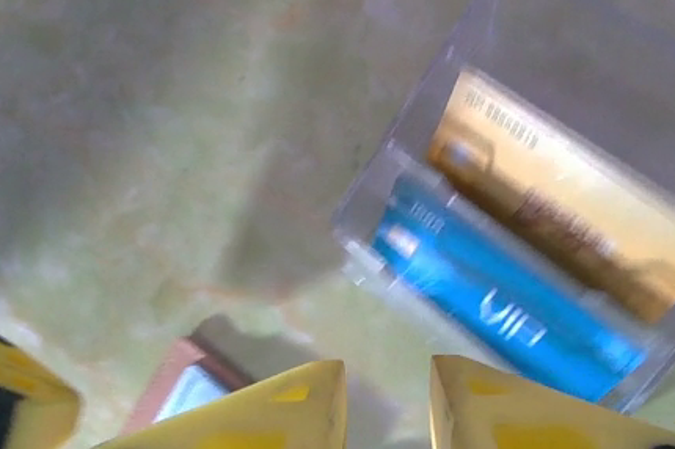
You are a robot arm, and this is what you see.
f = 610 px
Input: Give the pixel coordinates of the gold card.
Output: (561,203)
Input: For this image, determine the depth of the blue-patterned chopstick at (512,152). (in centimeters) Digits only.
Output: Not in view
